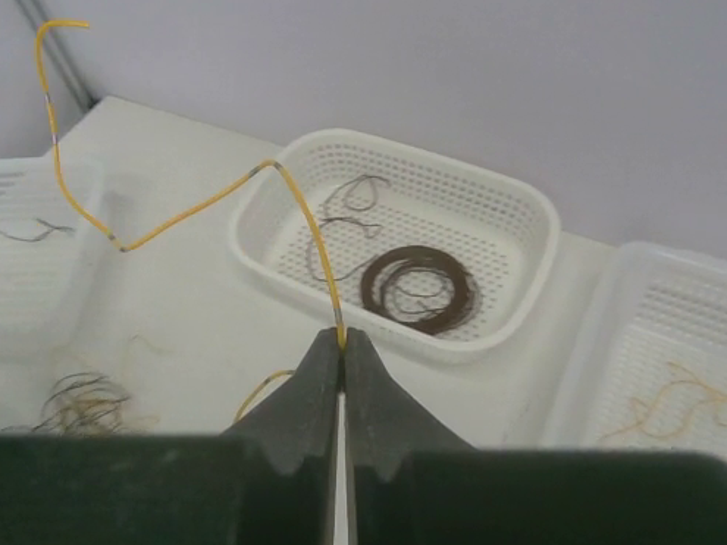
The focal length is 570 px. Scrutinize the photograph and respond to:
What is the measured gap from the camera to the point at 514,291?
0.68m

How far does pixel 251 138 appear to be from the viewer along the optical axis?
883 mm

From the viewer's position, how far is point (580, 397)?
554 mm

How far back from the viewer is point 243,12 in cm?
69.3

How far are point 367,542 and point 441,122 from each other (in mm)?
680

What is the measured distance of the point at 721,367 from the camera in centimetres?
61.5

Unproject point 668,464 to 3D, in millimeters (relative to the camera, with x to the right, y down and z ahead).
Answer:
(17, 11, 33)

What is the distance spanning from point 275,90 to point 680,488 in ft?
2.63

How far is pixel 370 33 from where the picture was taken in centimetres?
63.6

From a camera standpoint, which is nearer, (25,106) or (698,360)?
(698,360)

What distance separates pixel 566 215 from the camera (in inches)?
28.53

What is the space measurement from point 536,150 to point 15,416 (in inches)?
26.62

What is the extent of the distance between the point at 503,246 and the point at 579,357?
0.23 m

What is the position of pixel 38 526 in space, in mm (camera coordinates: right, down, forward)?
(-17, 14, 30)

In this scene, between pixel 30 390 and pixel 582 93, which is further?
pixel 30 390

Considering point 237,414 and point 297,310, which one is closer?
point 237,414

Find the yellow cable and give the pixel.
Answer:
(118, 246)

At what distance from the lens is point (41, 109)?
0.94m
